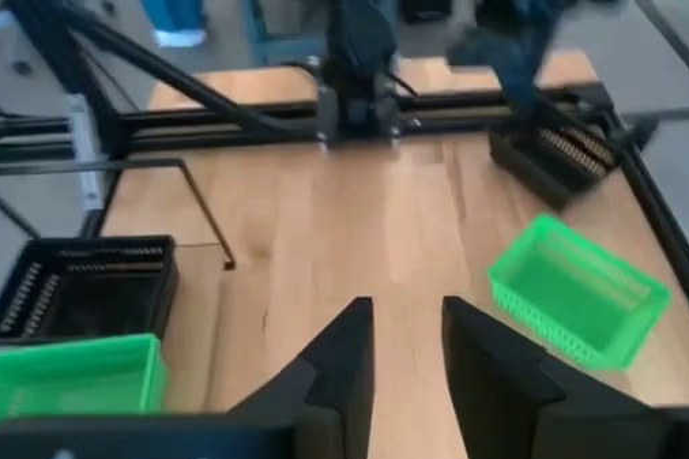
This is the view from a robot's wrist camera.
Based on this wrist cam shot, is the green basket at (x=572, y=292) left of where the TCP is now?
No.
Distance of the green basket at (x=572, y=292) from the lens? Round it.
About 49 centimetres.
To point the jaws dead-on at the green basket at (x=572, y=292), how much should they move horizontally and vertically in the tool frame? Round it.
22 centimetres to the right; 17 centimetres down.
